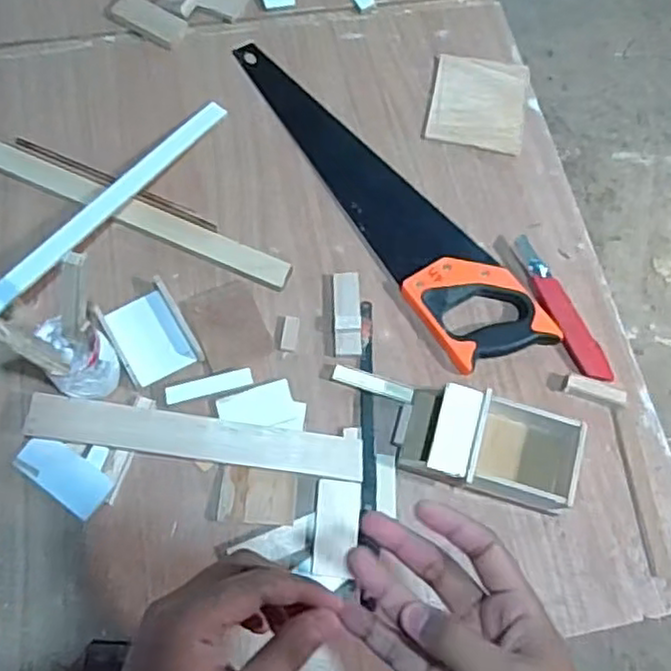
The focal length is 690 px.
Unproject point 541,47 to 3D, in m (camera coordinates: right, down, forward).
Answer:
(0.582, -0.816, 1.946)

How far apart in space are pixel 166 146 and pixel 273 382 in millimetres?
307

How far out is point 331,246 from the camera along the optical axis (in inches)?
31.11

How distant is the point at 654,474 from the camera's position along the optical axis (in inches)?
28.10

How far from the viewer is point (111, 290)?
0.755 meters

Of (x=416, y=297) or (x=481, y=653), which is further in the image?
(x=416, y=297)

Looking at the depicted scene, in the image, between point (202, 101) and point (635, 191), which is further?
point (635, 191)

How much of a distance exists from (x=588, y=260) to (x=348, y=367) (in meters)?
0.313

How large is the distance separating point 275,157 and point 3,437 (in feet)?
1.438

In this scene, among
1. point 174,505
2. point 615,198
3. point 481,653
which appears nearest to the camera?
point 481,653

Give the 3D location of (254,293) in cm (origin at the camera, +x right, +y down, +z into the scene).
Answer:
(-9.0, -4.7, 76.0)

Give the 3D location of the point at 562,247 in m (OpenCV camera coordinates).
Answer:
(0.265, -0.103, 0.811)

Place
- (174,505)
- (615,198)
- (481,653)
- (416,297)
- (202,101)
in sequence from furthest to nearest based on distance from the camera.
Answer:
(615,198) > (202,101) > (416,297) > (174,505) > (481,653)

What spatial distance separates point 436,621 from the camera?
1.124 ft

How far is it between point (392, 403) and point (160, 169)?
37.6 centimetres

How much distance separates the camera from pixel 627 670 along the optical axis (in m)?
1.339

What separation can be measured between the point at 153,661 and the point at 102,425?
0.397 m

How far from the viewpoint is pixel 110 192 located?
29.40 inches

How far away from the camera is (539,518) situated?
27.29 inches

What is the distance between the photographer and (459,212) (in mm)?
821

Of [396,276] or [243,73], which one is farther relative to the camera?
[243,73]

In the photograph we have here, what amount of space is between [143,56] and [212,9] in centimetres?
11.4

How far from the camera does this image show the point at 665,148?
1.827m
